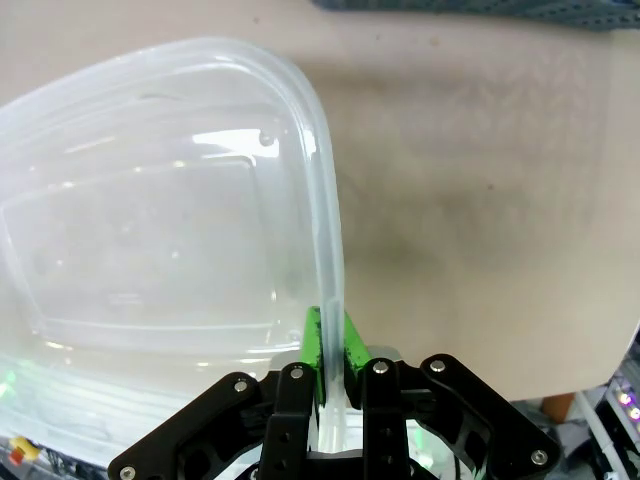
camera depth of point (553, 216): 20 cm
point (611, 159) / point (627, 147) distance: 2 cm
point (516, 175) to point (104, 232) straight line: 26 cm
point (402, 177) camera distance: 20 cm
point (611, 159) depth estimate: 18 cm
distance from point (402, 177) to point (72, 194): 21 cm
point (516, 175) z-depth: 19 cm
